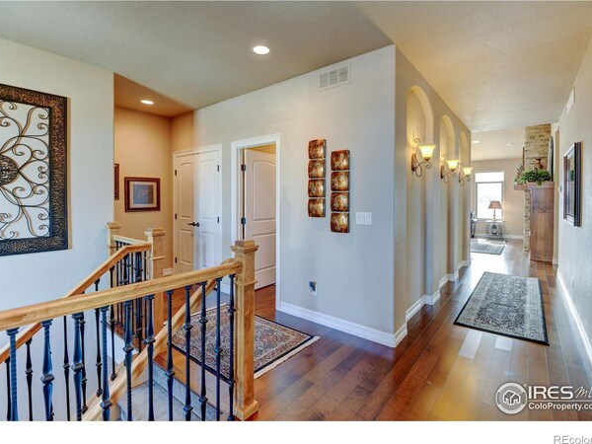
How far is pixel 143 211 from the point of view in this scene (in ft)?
16.6

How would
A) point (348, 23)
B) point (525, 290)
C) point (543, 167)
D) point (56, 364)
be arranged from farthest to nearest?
point (543, 167), point (525, 290), point (56, 364), point (348, 23)

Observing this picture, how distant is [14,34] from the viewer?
9.14ft

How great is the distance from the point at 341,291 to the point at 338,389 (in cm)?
113

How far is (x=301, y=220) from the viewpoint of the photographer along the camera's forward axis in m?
3.61

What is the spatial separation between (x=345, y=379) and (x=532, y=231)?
21.4 feet

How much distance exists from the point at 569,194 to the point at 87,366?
229 inches

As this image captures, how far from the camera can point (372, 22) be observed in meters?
2.47

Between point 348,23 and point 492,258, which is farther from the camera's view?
point 492,258

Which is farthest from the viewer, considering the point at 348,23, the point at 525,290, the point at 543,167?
the point at 543,167

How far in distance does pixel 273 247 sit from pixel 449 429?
12.5 ft

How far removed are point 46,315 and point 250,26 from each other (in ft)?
8.02

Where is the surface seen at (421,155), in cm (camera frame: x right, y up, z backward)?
(152, 80, -373)

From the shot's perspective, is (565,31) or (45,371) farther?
(565,31)

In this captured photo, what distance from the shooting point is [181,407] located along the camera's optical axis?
2.37 metres

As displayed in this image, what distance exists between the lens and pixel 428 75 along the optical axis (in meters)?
3.53

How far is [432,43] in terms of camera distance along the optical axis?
280 cm

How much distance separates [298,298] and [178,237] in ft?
8.84

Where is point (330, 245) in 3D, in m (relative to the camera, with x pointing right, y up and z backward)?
(0.37, -0.25, -3.35)

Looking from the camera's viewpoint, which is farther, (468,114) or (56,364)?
(468,114)

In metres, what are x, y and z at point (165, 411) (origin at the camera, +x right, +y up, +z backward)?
(-1.02, -1.49, -2.46)

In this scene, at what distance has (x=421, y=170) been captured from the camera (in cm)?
373

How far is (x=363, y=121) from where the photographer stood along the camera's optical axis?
301 centimetres
